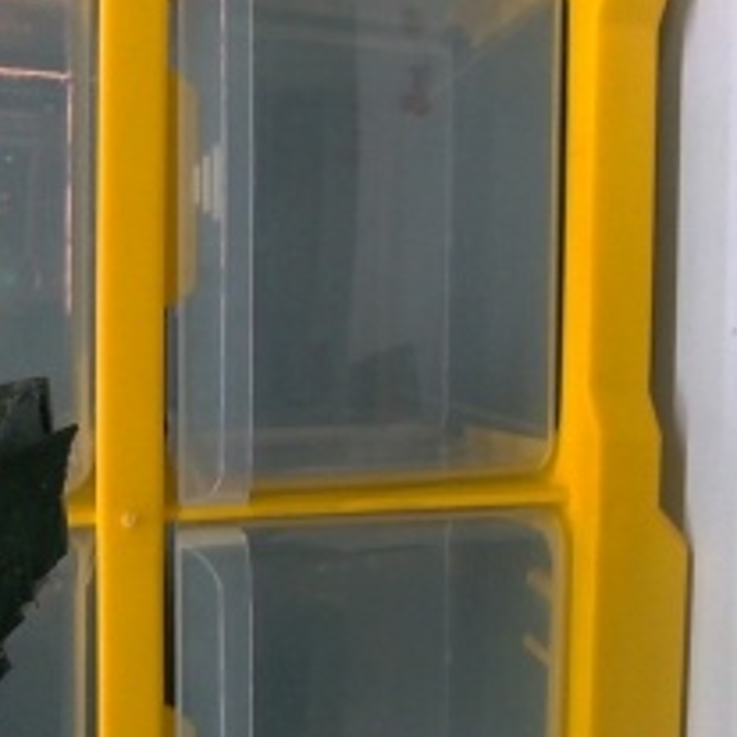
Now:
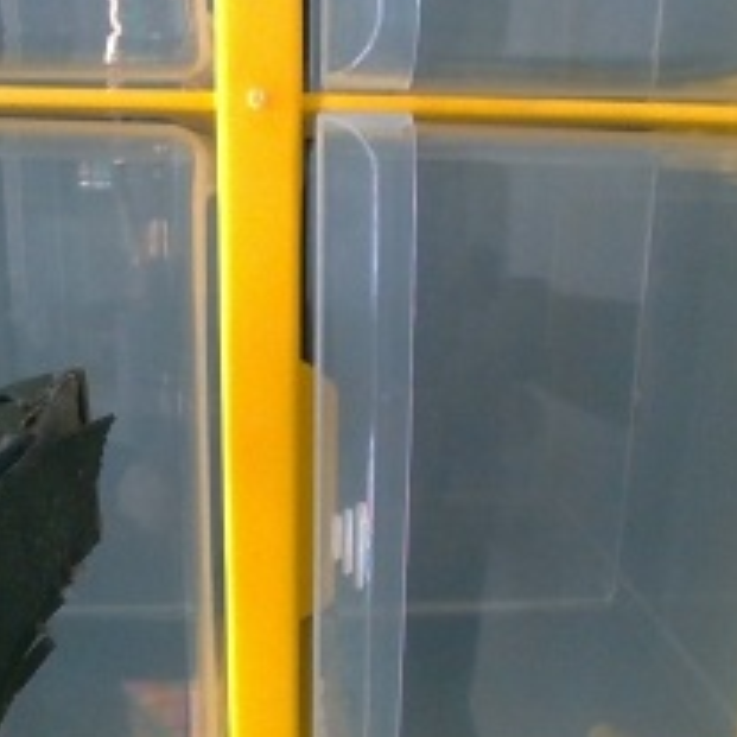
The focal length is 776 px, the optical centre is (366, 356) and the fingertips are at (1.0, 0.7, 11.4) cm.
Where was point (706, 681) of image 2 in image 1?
out of view
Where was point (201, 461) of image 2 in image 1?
out of view
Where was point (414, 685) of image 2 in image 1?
out of view
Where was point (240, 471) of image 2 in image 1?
out of view
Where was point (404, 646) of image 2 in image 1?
out of view
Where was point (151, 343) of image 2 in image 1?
[38, 693]
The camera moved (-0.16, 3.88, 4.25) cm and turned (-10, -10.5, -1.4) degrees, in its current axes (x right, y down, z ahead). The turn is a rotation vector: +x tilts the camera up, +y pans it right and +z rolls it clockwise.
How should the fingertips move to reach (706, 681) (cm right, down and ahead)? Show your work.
Match in image 1: out of view, so can't triangulate
Depth ≈ 14.0 cm
Right of the camera = (x - centre x) · depth / focal length = (706 - 366) · 14.0 / 776 = 6.1 cm
Down from the camera = (y - centre y) · depth / focal length = (681 - 356) · 14.0 / 776 = 5.9 cm
From the fingertips = (right, down, depth) - fingertips = (6.1, 5.9, 14.0) - (1.0, 0.7, 11.4) = (5.1, 5.2, 2.6) cm
If I closed now, would that point be between the fingertips? no
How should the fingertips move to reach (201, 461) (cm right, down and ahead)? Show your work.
Match in image 1: out of view, so can't triangulate
Depth ≈ 12.3 cm
Right of the camera = (x - centre x) · depth / focal length = (201 - 366) · 12.3 / 776 = -2.6 cm
Down from the camera = (y - centre y) · depth / focal length = (461 - 356) · 12.3 / 776 = 1.7 cm
From the fingertips = (right, down, depth) - fingertips = (-2.6, 1.7, 12.3) - (1.0, 0.7, 11.4) = (-3.6, 1.0, 0.9) cm
If I closed now, would that point be between the fingertips? maybe
